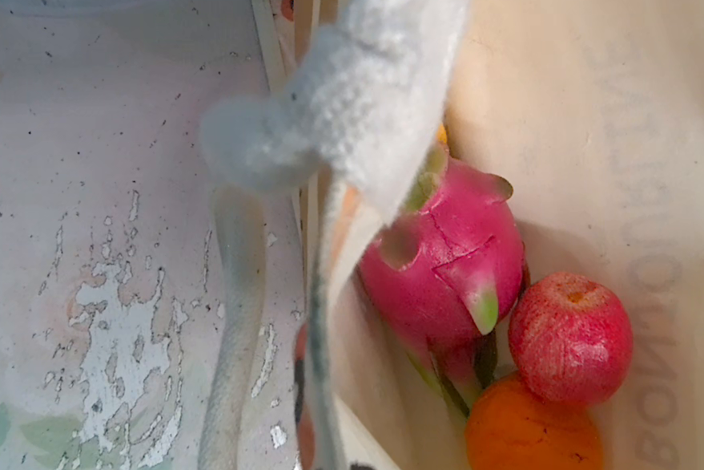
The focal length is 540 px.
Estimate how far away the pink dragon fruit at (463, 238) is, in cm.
24.6
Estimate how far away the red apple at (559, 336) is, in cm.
24.6
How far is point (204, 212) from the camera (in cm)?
32.5
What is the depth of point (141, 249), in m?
0.31
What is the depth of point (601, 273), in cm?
27.0
